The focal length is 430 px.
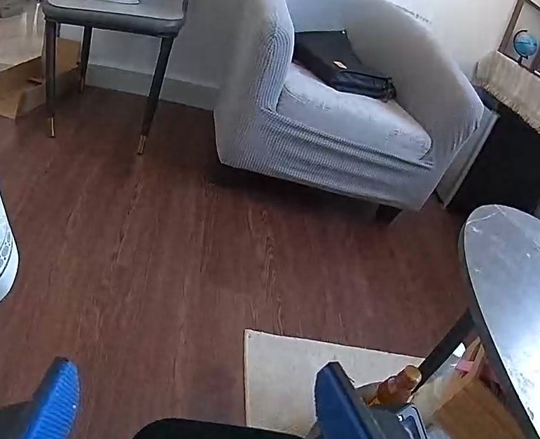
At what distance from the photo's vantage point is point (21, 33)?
1955mm

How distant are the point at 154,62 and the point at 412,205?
3.574 feet

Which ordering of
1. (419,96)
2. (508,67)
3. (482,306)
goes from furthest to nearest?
(508,67)
(419,96)
(482,306)

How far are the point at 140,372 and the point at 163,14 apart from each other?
37.81 inches

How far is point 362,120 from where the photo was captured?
3.696 ft

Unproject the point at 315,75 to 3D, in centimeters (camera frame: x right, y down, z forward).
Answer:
(15.1, -44.2, 127.6)

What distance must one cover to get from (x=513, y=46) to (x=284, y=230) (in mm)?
1357

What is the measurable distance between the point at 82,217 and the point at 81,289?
0.778ft

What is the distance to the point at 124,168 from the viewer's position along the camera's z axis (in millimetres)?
1202

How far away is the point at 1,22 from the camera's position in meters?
2.05

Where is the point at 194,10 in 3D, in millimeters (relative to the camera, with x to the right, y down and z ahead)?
(-251, -780, 1452)

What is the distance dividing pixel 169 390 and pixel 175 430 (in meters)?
0.34

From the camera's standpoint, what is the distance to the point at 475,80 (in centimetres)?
168.8

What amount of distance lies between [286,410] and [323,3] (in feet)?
4.23

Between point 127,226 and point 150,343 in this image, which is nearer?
point 150,343

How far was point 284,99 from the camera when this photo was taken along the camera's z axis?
1.07 m

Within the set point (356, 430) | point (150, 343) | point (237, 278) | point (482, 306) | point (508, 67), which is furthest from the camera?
point (508, 67)

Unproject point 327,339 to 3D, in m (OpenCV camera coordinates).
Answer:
(0.135, 0.265, 0.943)

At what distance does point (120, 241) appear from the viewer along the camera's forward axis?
3.152ft

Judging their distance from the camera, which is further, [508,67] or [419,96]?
[508,67]

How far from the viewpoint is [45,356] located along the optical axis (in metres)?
0.66

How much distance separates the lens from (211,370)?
2.537 ft

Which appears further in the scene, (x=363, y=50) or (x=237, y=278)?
(x=363, y=50)
